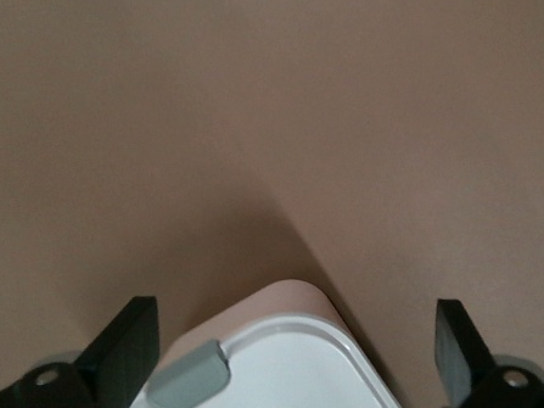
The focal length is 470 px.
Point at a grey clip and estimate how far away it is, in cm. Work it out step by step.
Location: (189, 378)
Opposite edges: (150, 404), (227, 359)
Span in pixels = √((227 - 150)² + (404 - 359)²) = 89 px
Real span ≈ 6.7 cm
Depth = focal length × real span / span in pixels = 470 × 6.7 / 89 = 35.4 cm
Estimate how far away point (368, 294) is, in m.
0.508
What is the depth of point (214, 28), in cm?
46.7
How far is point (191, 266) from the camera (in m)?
0.498
